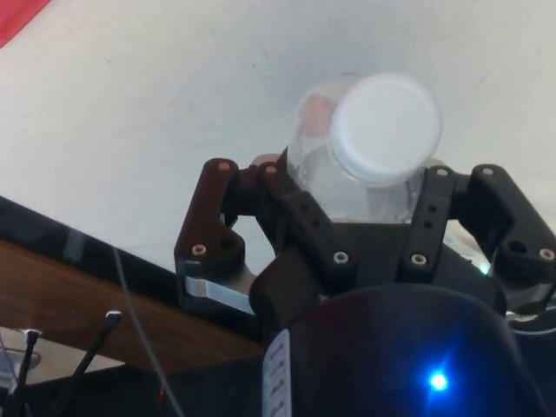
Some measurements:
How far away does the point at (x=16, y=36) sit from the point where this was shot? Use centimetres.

About 43.5cm

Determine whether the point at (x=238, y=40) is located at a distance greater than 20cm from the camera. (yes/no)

Yes

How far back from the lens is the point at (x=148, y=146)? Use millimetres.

About 555mm

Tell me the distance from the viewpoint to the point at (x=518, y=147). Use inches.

About 21.3in

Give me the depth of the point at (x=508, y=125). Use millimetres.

About 512mm

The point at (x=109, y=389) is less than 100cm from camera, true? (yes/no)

No

